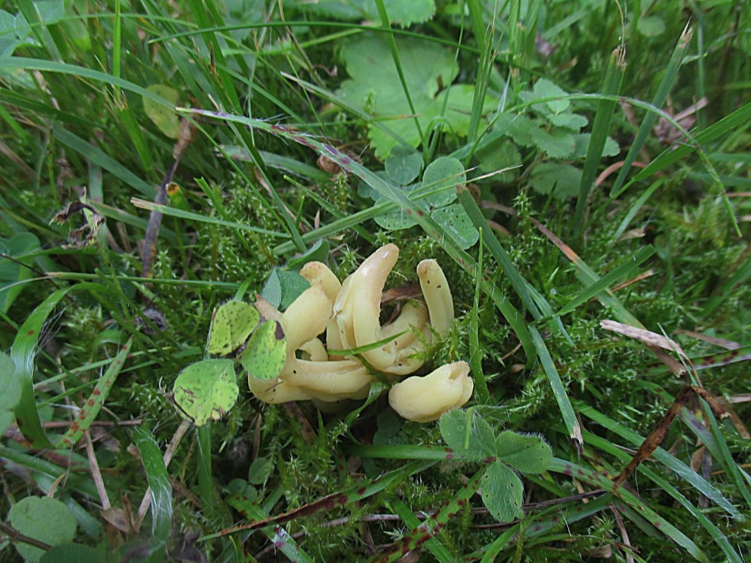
**Question:** How far would I have to move to get from the thin dry stick seen at 162,198 to the broad green leaf seen at 390,96 in a straight line? (in meters) Digits only.
**Answer:** 0.074

**Question:** How wide is the broad green leaf seen at 390,96 where the fingers would close on it? (in meters) Digits only.
**Answer:** 0.045

**Question:** How long is the three-lobed clover leaf seen at 504,455 physically? (in meters) Digits only.
**Answer:** 0.027

